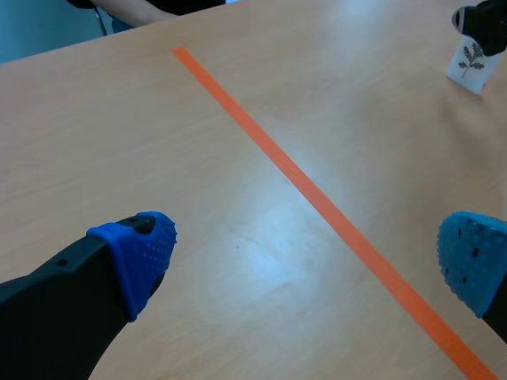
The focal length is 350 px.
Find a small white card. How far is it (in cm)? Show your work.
Position in the image: (471, 64)
Endpoints: (453, 56), (489, 74)
Size in pixels = √((489 − 453)² + (74 − 56)²) = 40 px
Real size ≈ 5.7 cm
Distance from the camera = focal length × real size / size in pixels = 350 × 5.7 / 40 = 49.9 cm
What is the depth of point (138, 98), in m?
0.458
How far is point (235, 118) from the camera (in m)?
0.440
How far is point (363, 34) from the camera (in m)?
0.569
